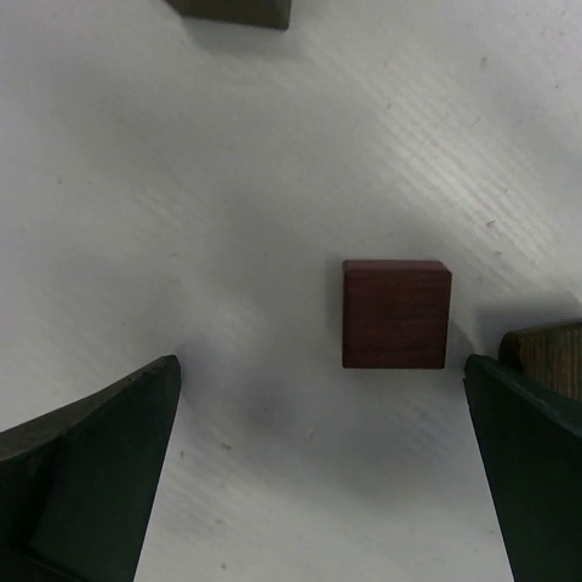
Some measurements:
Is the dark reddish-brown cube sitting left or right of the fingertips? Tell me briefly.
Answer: Right, that's it.
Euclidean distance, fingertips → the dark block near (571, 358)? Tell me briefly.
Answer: I'd put it at 71 millimeters.
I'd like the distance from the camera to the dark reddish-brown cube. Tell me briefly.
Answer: The dark reddish-brown cube sits about 130 millimeters away.
